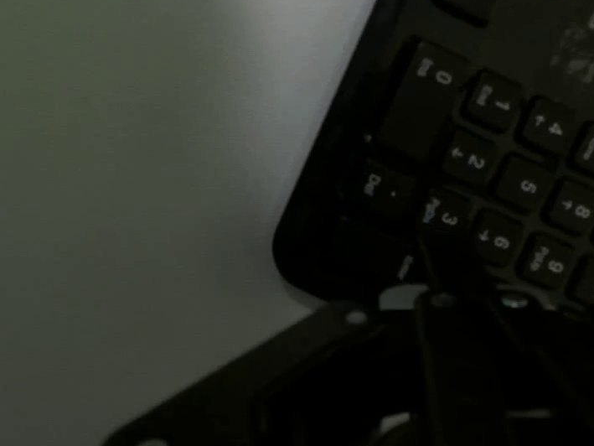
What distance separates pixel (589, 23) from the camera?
18.2 centimeters or so.

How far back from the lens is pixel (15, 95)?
Approximately 18.1 centimeters.

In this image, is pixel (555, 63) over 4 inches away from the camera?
yes

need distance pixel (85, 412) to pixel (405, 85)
Close to 14.3 centimeters.

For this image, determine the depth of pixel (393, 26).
It's 18.0 centimeters away.

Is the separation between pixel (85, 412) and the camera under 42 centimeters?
yes

